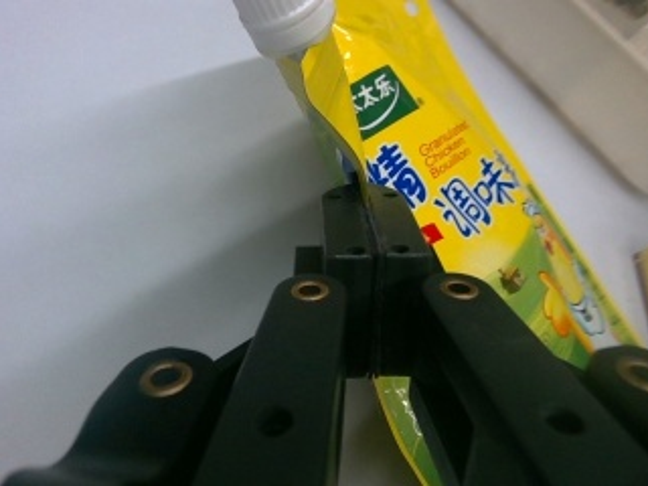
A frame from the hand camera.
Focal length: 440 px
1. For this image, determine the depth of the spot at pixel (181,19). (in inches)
Approximately 7.4 in.
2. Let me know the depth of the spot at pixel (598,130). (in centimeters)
Approximately 24.1 cm.
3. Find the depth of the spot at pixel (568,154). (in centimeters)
Approximately 24.6 cm.
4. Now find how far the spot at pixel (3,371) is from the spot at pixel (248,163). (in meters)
Approximately 0.098 m.
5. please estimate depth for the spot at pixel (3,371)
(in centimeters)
Approximately 10.9 cm.
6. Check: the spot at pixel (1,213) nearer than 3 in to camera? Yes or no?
No.
